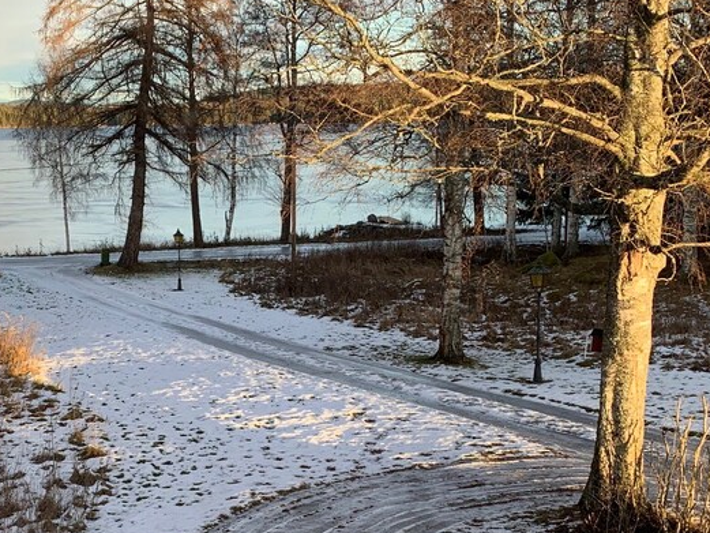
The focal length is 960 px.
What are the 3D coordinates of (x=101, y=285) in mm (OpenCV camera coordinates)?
(-7089, 493, 26361)

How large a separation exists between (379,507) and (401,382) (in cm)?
555

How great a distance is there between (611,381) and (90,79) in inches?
908

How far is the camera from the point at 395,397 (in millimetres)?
12989

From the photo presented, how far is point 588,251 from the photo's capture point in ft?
92.9

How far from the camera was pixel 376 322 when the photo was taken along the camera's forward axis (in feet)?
65.5

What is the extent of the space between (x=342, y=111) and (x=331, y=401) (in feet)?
15.8

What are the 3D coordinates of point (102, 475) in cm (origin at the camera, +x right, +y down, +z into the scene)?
(-269, 222, 985)

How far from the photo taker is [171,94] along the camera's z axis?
2869 cm

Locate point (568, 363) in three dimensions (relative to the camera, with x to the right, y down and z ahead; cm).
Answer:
(332, 158, 1585)

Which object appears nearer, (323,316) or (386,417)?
(386,417)

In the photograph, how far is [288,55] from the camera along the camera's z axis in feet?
63.3

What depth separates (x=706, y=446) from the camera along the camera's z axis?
10299 mm

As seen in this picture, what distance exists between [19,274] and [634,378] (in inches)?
959

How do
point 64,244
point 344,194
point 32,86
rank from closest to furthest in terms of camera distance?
point 344,194
point 32,86
point 64,244

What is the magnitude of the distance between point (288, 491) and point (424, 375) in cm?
584

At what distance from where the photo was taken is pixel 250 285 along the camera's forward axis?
26024 mm

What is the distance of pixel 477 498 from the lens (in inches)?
348

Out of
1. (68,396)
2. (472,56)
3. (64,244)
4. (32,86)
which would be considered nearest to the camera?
(472,56)

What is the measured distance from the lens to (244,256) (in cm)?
3235

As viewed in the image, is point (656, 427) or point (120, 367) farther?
point (120, 367)

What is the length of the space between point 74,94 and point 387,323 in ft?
43.9
